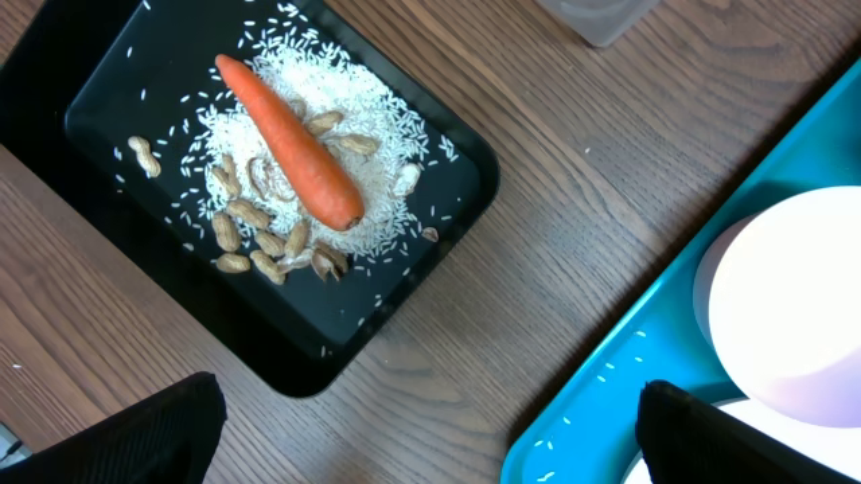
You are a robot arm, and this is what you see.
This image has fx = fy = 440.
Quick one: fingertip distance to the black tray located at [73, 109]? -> around 341 mm
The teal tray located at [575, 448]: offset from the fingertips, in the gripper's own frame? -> 92 mm to the right, 166 mm down, 120 mm forward
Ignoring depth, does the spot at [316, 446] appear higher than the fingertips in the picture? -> no
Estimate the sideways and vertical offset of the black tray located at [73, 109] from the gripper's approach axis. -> 246 mm to the left, 24 mm up
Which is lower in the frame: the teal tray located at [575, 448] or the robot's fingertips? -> the teal tray located at [575, 448]
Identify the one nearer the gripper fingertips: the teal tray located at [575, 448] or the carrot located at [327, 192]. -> the carrot
